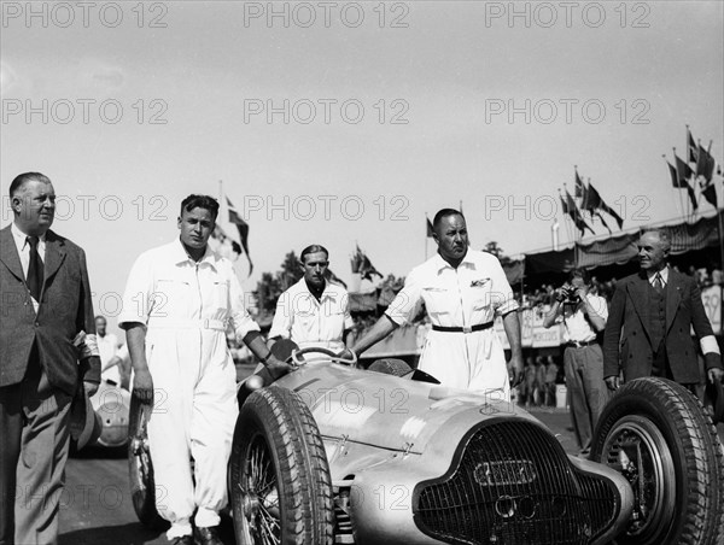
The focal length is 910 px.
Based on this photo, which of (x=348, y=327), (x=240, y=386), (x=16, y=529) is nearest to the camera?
(x=16, y=529)

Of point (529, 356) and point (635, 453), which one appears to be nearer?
point (635, 453)

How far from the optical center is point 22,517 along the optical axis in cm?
470

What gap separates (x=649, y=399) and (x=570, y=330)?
18.0ft

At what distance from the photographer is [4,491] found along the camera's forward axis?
4.80 meters

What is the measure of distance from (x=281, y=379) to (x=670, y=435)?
2426mm

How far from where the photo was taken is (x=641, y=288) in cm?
736

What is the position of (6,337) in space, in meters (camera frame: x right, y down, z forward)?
(-1.90, 0.34, 4.88)

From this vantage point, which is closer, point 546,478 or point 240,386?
point 546,478

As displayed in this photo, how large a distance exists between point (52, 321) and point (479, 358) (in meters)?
2.91

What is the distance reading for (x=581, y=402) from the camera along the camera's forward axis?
32.7 ft

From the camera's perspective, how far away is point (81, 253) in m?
5.30

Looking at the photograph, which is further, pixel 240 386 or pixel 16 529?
pixel 240 386

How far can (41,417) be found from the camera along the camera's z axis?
488 cm

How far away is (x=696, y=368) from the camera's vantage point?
7164 mm

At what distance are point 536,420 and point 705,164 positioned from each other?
2092cm

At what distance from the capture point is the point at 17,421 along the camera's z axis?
190 inches

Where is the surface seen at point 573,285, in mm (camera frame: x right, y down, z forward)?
(2325, 139, 10031)

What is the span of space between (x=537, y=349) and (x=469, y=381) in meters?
18.4

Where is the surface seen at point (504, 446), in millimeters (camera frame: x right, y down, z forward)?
(623, 759, 3979)

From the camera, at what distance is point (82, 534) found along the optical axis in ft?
20.2

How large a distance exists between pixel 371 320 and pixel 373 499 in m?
26.0

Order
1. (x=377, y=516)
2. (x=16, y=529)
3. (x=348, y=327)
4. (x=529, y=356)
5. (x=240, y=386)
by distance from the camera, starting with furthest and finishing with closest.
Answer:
(x=529, y=356) → (x=348, y=327) → (x=240, y=386) → (x=16, y=529) → (x=377, y=516)
